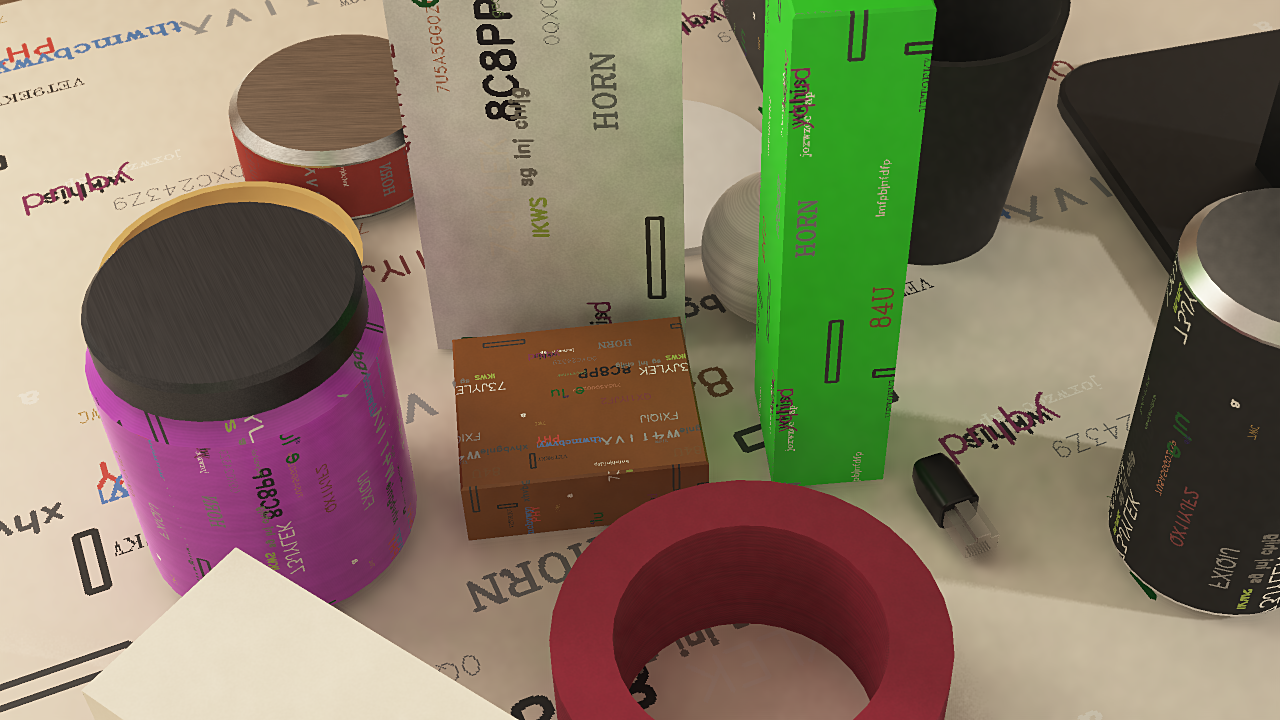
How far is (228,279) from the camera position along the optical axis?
48.5 centimetres

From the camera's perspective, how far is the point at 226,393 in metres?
0.46

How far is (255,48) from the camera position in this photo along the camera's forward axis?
751mm

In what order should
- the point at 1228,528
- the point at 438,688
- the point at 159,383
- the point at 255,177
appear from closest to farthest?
the point at 438,688, the point at 159,383, the point at 1228,528, the point at 255,177

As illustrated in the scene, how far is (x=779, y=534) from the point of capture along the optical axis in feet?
1.61

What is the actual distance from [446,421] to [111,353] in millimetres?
148

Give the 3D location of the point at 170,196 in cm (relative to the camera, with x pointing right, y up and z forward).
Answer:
(-18.9, 6.6, 68.0)

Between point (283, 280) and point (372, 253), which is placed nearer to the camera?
point (283, 280)

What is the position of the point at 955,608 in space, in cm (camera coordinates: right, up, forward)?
(9.8, -7.7, 52.7)

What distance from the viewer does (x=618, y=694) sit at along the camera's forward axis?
0.45 m

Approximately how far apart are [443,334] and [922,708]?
9.43 inches

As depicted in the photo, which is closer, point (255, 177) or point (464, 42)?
point (464, 42)

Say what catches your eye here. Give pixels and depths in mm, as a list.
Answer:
- box (574, 425): 550 mm

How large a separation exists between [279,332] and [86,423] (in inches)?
6.22

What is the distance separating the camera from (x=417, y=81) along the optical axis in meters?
0.53

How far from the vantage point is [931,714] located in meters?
0.45

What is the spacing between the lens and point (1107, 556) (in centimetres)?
53.9

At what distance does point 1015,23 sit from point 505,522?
0.862ft
